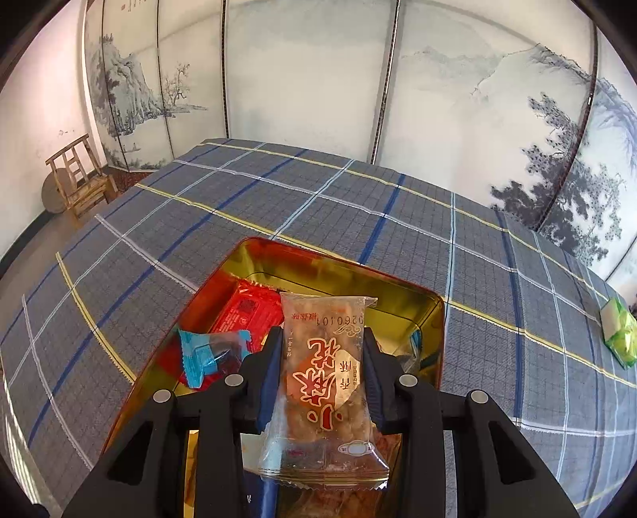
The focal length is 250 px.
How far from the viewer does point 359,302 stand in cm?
11.4

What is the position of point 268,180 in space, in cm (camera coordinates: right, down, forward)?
(-8.5, -14.7, 37.7)

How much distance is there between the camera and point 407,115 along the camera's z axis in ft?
1.541

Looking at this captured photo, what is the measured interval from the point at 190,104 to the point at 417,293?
3.325 feet

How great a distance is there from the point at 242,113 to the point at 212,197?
19.20 inches

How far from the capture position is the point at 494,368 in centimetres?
18.3

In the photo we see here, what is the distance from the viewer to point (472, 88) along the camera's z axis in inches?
13.64

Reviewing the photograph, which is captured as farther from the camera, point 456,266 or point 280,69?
point 280,69

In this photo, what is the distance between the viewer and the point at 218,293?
0.188 m

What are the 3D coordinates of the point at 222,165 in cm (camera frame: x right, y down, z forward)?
(-18.8, -20.1, 41.7)

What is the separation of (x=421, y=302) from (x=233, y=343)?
150 millimetres

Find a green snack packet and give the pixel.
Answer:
(619, 335)

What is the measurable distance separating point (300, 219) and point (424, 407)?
0.275 meters

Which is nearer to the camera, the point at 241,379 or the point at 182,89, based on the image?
the point at 241,379

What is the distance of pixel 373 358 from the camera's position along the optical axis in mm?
90

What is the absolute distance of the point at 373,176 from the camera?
415mm

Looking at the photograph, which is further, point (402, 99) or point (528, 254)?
point (402, 99)

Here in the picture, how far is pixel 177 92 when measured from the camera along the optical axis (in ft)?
2.217

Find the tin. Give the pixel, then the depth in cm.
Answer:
(279, 255), 20.7 cm
